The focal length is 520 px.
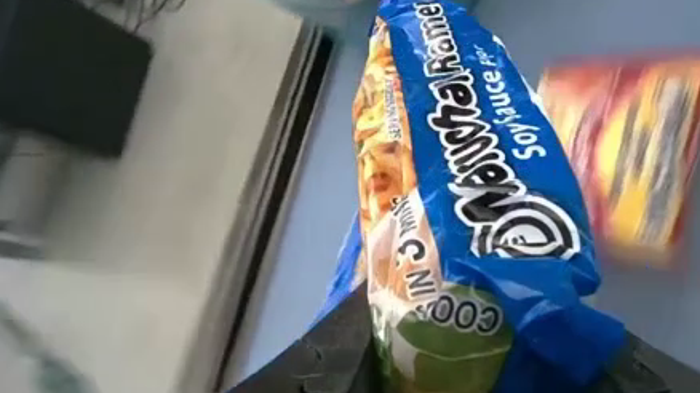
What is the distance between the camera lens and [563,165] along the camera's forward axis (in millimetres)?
79

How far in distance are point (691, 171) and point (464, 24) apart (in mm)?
251

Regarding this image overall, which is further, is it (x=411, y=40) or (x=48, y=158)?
(x=48, y=158)

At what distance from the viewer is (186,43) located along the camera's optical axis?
8.033 ft

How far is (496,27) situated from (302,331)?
310mm

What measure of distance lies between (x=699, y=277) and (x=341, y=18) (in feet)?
1.00

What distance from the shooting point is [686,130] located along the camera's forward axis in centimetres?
28.5

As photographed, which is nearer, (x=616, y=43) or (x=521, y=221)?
(x=521, y=221)

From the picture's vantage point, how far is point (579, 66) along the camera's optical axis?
0.35 metres

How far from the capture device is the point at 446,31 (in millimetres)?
105

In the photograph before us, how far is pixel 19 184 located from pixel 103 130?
1.05 metres

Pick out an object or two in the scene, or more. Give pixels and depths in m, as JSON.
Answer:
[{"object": "blue Maruchan packet", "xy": [464, 248], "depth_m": 0.067}]

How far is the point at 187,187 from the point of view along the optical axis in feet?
7.07

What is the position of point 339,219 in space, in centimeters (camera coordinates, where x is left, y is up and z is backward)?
(0.8, -2.1, -47.3)

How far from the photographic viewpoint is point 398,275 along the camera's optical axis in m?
0.07

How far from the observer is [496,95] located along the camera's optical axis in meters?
0.09

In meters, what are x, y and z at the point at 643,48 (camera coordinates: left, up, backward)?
(-0.205, 0.104, -0.342)
